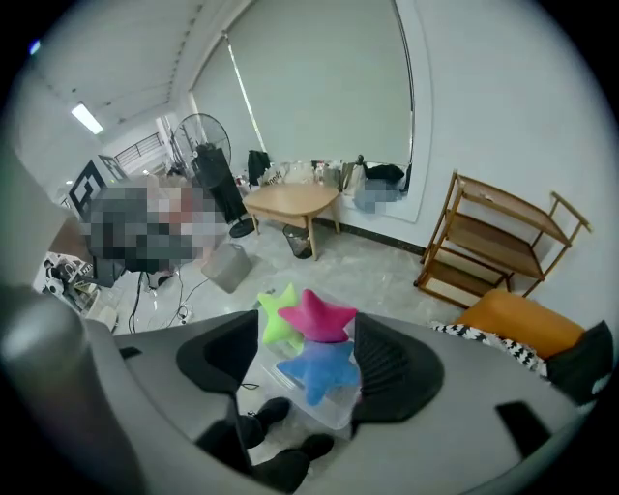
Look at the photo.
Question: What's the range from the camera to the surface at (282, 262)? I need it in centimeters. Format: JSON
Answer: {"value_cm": 124.3}

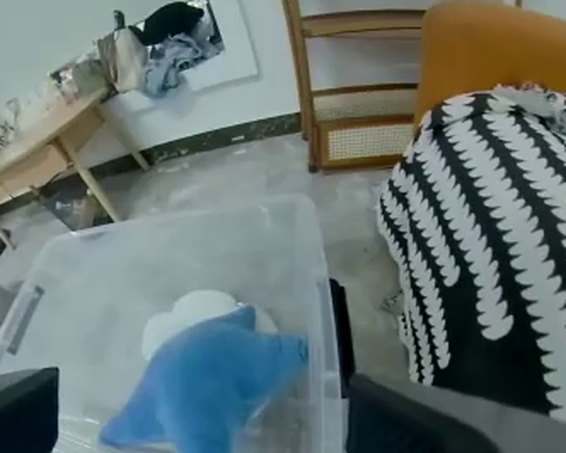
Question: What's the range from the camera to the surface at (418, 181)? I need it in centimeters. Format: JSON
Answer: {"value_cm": 43.5}

